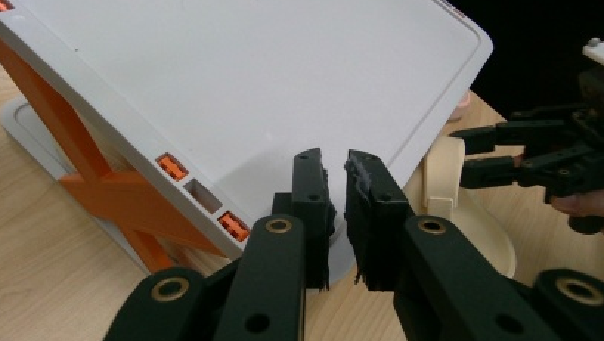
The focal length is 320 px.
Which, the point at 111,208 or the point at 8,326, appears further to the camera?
the point at 8,326

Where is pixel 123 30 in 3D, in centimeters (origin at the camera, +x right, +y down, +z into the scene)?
(-6.8, -5.4, 12.2)

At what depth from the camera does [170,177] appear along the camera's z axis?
9.6 cm

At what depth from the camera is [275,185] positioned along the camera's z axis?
0.362ft

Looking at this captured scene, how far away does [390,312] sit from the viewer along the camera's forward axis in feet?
0.92

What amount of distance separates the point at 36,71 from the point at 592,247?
1.921 ft

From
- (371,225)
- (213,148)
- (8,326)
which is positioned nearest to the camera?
(371,225)

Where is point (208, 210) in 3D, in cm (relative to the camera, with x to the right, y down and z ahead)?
(-2.9, 1.2, 9.9)

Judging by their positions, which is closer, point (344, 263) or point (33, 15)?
point (344, 263)

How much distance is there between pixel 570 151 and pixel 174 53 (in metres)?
0.27

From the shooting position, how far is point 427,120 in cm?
15.6

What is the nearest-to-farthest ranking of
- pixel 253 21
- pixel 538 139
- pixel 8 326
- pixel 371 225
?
pixel 371 225
pixel 253 21
pixel 8 326
pixel 538 139

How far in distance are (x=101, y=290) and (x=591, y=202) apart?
35.7 cm

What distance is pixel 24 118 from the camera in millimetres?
253

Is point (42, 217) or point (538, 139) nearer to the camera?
point (42, 217)

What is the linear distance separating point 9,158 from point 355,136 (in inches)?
10.53

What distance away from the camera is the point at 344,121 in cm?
13.8

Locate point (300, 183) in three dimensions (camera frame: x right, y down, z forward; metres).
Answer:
(0.000, 0.003, 0.083)

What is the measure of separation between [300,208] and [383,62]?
124 millimetres

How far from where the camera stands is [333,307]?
26.6cm

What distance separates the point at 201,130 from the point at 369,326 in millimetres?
233

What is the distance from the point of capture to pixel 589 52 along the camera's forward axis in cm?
22.7

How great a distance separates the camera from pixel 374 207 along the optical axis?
2.96 inches
